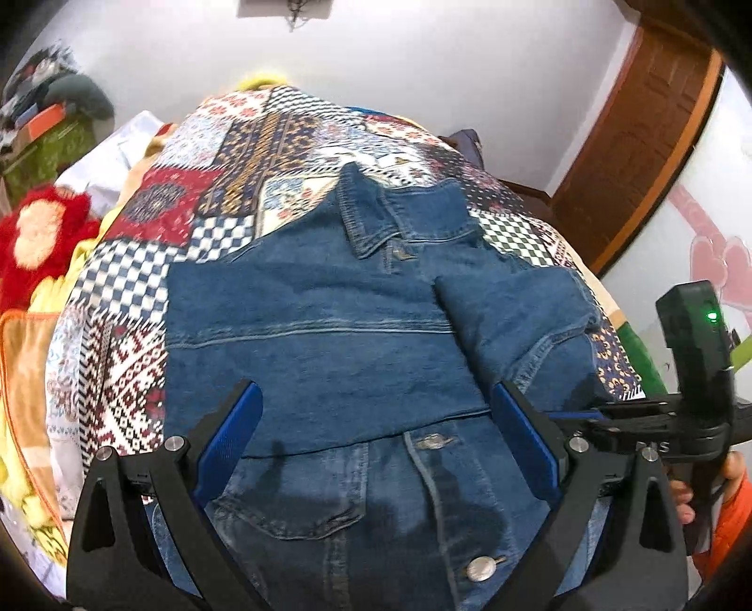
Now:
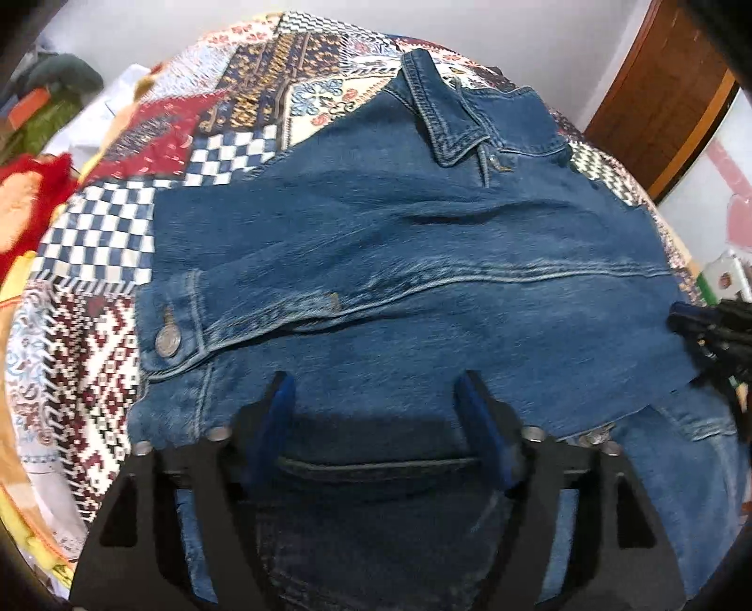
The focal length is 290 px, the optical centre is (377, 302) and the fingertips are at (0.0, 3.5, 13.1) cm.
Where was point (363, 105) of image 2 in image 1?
[313, 207]
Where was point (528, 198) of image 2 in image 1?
[422, 279]
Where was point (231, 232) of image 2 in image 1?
[219, 298]
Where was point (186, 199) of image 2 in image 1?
[190, 272]
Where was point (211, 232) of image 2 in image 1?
[206, 297]
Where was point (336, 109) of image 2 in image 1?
[296, 205]
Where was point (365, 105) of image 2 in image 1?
[313, 208]
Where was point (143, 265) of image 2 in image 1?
[157, 308]
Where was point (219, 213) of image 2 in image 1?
[212, 284]
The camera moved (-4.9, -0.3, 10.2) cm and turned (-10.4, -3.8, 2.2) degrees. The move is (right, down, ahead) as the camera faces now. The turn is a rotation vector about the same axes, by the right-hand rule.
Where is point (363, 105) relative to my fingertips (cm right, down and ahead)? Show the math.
Same point in image 1: (313, 207)
Lens distortion: too large to triangulate
Estimated depth ≈ 17.8 cm
Right of the camera ≈ -1.1 cm
Down from the camera ≈ -14.5 cm
From the fingertips = (right, down, depth) - fingertips = (-1.1, -14.5, 17.8) - (0.0, 3.5, 13.1) = (-1.1, -18.0, 4.7) cm
Would closing now pinch that exact spot? no
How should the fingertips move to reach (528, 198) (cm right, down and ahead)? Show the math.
Same point in image 1: (422, 279)
Lens distortion: too large to triangulate
Estimated depth ≈ 19.0 cm
Right of the camera ≈ 11.5 cm
Down from the camera ≈ -8.0 cm
From the fingertips = (right, down, depth) - fingertips = (11.5, -8.0, 19.0) - (0.0, 3.5, 13.1) = (11.5, -11.5, 5.9) cm
Would closing now pinch that exact spot? no
